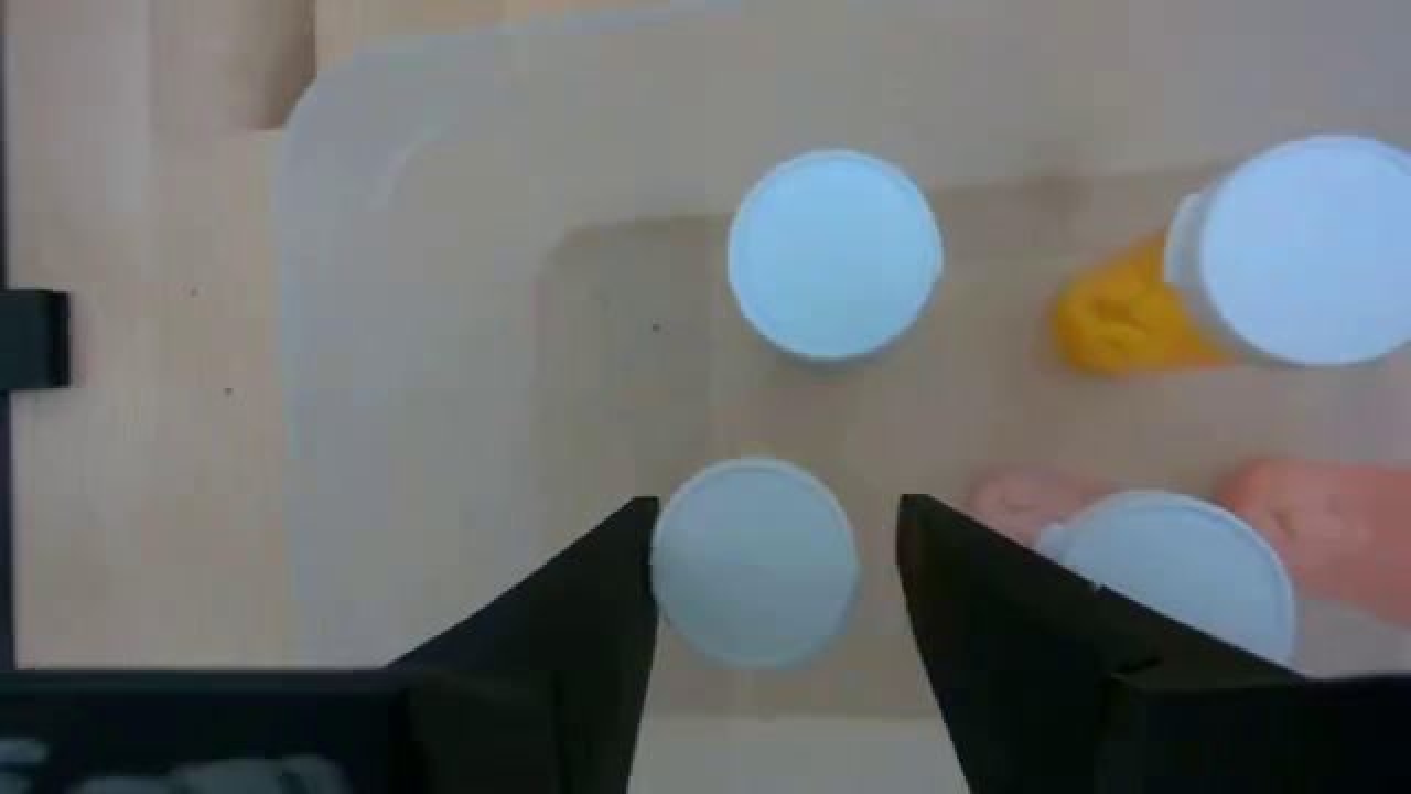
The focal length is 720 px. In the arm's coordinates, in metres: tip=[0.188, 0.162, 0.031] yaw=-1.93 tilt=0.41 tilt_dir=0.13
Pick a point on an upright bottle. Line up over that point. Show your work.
Upright bottle: at (752, 561)
Where the gripper would land: (777, 523)
Error right in the picture ≈ -0.002 m
Error up in the picture ≈ -0.002 m
Picture right, in the arm's axes = (cos(yaw), sin(yaw)) = (cos(-1.93), sin(-1.93)) = (-0.352, -0.936)
Picture up, in the arm's axes = (-sin(yaw), cos(yaw)) = (0.936, -0.352)
Move = error right · picture right + error up · picture up = -0.002 · (-0.352, -0.936) + (-0.002) · (0.936, -0.352) = (-0.001, 0.003) m
Goal = tip + move = (0.188, 0.162) + (-0.001, 0.003) = (0.187, 0.165) m
Length of the move = √((-0.001)² + 0.003²) = 0.003 m
Lined up already (within 0.02 m)? 0.003 < 0.02, so yes
